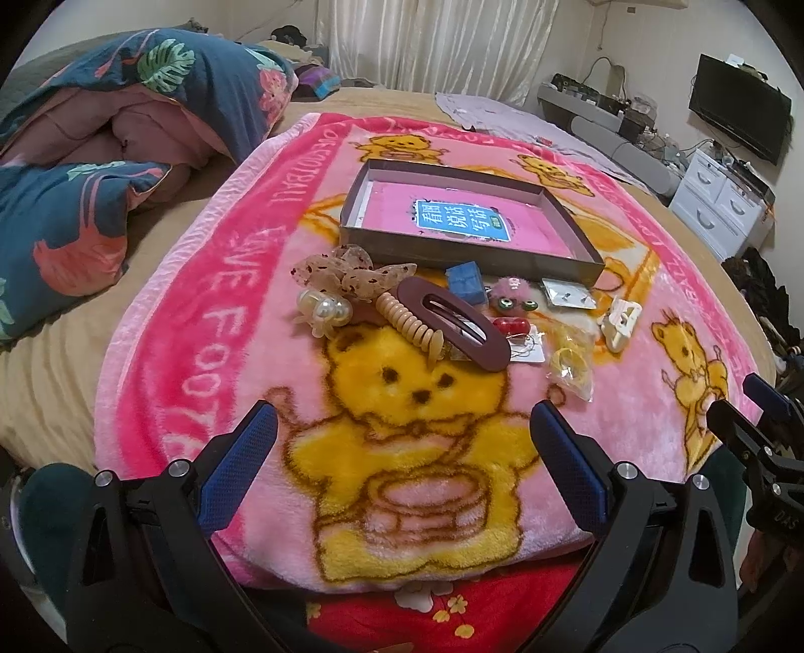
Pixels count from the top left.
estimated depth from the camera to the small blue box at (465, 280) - 10.6 inches
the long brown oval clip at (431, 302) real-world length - 4.3 inches
